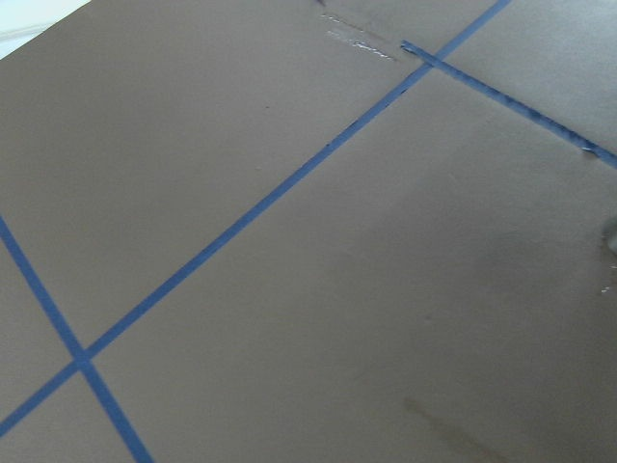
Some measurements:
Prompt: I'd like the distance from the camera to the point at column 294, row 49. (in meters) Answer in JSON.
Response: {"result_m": 0.462}

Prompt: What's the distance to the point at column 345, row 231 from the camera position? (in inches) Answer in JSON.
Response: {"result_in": 14.0}

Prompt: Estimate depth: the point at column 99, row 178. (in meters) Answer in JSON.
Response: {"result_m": 0.426}

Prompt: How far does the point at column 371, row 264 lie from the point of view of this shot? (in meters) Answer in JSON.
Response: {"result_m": 0.340}

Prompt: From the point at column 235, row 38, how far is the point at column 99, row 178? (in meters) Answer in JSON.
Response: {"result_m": 0.208}

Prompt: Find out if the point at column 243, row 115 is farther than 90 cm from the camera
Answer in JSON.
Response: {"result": false}

